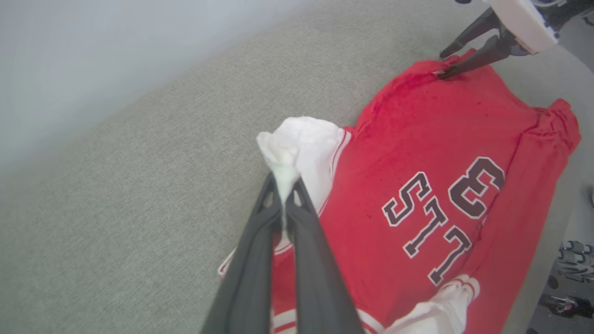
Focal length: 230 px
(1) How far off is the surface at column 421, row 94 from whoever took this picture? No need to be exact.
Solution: 30 centimeters
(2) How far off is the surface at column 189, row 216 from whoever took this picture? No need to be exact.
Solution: 22 centimeters
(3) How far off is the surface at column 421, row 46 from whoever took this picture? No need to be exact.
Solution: 36 centimeters
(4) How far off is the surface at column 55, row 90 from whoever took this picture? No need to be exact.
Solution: 35 centimeters
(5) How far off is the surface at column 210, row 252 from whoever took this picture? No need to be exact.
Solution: 21 centimeters
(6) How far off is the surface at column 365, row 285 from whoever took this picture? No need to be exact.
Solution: 20 centimeters
